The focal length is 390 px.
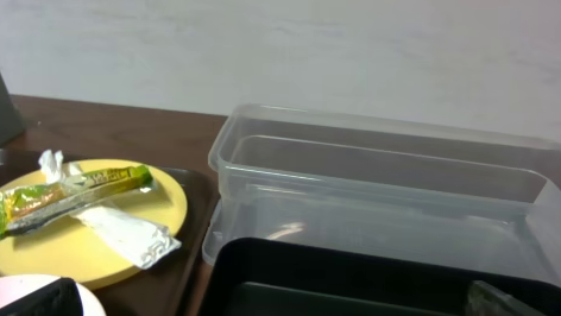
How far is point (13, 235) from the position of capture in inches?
11.90

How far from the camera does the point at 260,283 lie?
0.32 m

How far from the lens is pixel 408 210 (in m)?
0.32

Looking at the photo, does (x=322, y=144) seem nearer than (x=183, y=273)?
No

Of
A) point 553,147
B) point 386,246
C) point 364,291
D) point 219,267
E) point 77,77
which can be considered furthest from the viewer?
point 77,77

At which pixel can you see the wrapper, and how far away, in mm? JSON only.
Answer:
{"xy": [68, 194], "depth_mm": 331}

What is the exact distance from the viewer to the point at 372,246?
339mm

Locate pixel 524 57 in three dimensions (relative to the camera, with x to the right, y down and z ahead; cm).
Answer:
(35.1, -14.4, 57.0)

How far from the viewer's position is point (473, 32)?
556 millimetres

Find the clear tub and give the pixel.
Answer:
(426, 187)

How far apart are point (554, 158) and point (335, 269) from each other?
0.804 ft

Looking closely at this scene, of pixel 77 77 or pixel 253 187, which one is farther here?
pixel 77 77

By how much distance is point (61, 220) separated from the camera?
0.35 metres

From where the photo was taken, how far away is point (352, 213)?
1.055 ft

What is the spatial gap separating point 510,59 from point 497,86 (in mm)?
40

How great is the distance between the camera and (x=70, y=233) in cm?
33.9

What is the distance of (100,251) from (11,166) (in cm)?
19.6

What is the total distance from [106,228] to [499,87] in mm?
573

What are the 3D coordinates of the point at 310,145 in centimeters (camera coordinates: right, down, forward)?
(3.1, -1.3, 39.9)
